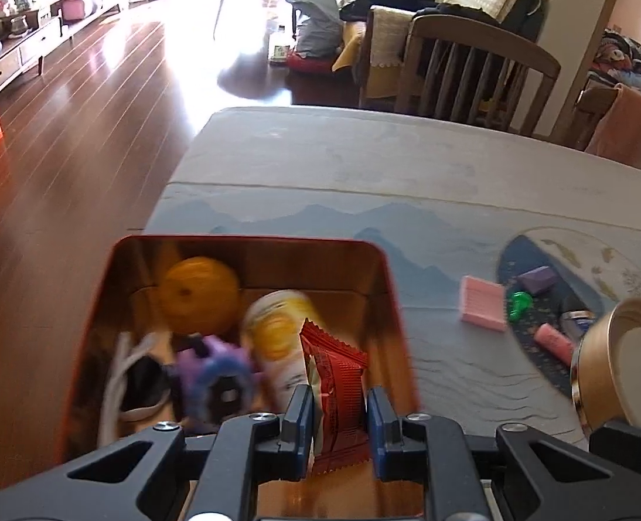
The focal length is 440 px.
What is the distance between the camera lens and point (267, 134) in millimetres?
493

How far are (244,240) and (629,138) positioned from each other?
113.1cm

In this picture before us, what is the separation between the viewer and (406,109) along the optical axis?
1.221 metres

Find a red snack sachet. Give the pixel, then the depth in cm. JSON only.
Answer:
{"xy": [336, 387], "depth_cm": 15.2}

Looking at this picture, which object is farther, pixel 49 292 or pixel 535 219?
pixel 49 292

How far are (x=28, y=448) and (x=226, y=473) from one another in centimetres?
115.4

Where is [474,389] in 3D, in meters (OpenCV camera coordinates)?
(0.111, 0.092, 0.292)

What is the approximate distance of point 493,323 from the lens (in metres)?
0.331

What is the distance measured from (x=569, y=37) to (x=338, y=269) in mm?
2208

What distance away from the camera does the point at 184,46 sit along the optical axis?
2733mm

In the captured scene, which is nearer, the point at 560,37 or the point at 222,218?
the point at 222,218

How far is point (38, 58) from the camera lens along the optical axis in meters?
2.233

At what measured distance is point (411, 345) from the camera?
31.4 centimetres

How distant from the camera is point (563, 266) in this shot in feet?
1.319

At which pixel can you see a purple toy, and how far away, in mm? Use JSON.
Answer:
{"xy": [215, 375], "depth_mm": 216}

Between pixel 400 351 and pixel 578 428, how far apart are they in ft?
0.553

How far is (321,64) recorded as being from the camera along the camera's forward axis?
2.301m

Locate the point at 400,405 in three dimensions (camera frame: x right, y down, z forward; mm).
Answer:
(45, 81, 234)

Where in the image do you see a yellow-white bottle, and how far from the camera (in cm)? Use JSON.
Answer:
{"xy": [280, 346], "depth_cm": 24.3}

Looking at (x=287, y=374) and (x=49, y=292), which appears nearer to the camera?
(x=287, y=374)
